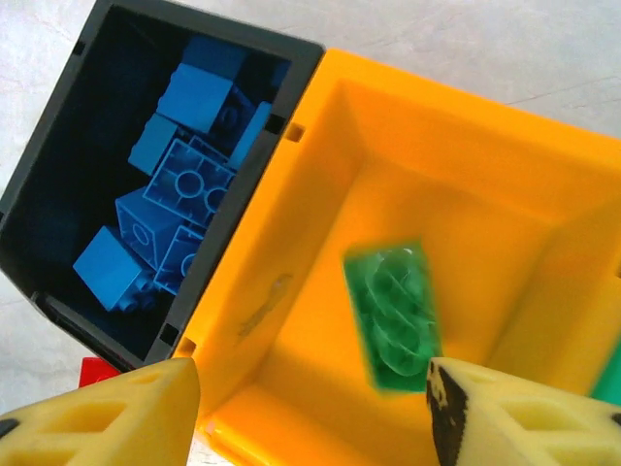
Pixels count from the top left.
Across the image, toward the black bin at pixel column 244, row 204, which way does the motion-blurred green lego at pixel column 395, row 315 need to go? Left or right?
left
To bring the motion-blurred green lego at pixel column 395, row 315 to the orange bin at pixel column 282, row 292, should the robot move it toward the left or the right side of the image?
left
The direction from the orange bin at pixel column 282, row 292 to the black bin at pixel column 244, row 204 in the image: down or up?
up
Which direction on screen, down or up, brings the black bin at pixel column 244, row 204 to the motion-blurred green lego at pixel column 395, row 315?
down
